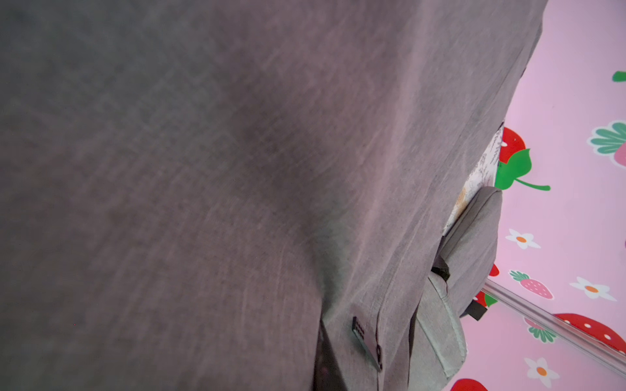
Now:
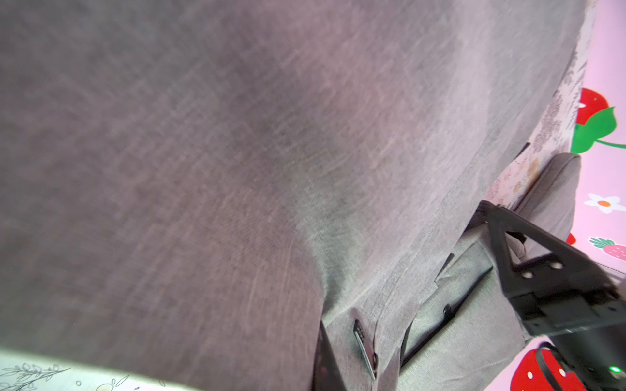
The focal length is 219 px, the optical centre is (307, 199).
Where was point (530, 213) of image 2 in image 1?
[457, 242]
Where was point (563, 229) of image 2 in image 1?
[487, 261]
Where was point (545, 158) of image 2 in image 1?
[472, 189]
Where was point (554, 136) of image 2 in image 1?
[479, 168]
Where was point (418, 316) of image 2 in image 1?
hidden
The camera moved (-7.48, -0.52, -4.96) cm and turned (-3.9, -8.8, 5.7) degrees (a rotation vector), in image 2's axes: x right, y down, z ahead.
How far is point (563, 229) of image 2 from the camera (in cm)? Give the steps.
Same point in image 1: (487, 261)
Lens distortion: small
Without the rotation = (487, 261) rotated by (3.9, 8.8, -5.7) degrees = (554, 231)
Disparity in x = 554 - 563 = -9 px, too small to triangulate
Depth: about 43.9 cm
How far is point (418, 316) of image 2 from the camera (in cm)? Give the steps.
Same point in image 1: hidden, so can't triangulate
Depth: about 26.1 cm
